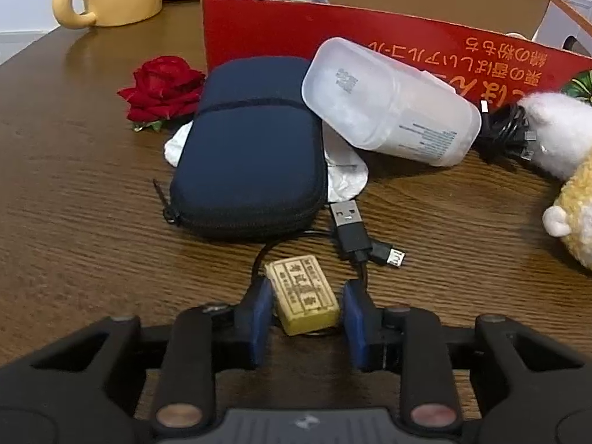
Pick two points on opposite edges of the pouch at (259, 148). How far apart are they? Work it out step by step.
Real span ≈ 6.8 cm
Opposite edges: (184, 146), (323, 150)
Span in the image = √((323 − 184)² + (150 − 146)²) = 139 px
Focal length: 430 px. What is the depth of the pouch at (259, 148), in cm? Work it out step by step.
Distance from the camera = focal length × real span ÷ span in the image = 430 × 6.8 ÷ 139 = 21.0 cm
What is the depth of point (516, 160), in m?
0.264
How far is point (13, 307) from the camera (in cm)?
15.8
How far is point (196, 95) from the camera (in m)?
0.262
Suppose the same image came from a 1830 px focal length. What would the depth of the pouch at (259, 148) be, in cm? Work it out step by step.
Distance from the camera = focal length × real span ÷ span in the image = 1830 × 6.8 ÷ 139 = 89.5 cm
